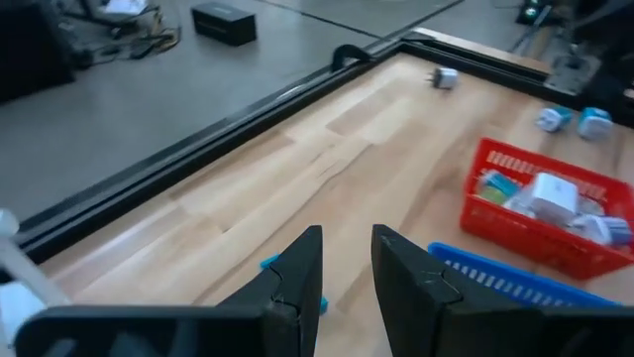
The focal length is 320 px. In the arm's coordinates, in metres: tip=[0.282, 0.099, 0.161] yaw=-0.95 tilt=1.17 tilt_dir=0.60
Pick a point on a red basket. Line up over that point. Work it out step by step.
Red basket: at (527, 236)
Going straight down, the gripper lands: below the image
Gap right in the image ~ 0.194 m
Gap up in the image ~ 0.120 m
Image right, in the arm's axes = (cos(yaw), sin(yaw)) = (cos(-0.95), sin(-0.95)) = (0.582, -0.813)
Image up, in the arm's axes = (-sin(yaw), cos(yaw)) = (0.813, 0.582)
Move = gap right * image right + gap up * image up = 0.194 * (0.582, -0.813) + 0.120 * (0.813, 0.582) = (0.210, -0.088) m
Target = tip + move = (0.282, 0.099) + (0.210, -0.088) = (0.492, 0.011) m
Length of the move = sqrt(0.210**2 + (-0.088)**2) = 0.228 m
Lined up to begin with (within 0.02 m)? 0.228 >= 0.02, so no
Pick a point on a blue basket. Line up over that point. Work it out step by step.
Blue basket: at (531, 289)
Going straight down, the gripper lands: below the image
Gap right in the image ~ 0.159 m
Gap up in the image ~ 0.057 m
Image right, in the arm's axes = (cos(yaw), sin(yaw)) = (cos(-0.95), sin(-0.95)) = (0.582, -0.813)
Image up, in the arm's axes = (-sin(yaw), cos(yaw)) = (0.813, 0.582)
Move = gap right * image right + gap up * image up = 0.159 * (0.582, -0.813) + 0.057 * (0.813, 0.582) = (0.139, -0.096) m
Target = tip + move = (0.282, 0.099) + (0.139, -0.096) = (0.421, 0.003) m
Length of the move = sqrt(0.139**2 + (-0.096)**2) = 0.169 m
Lined up to begin with (within 0.02 m)? 0.169 >= 0.02, so no
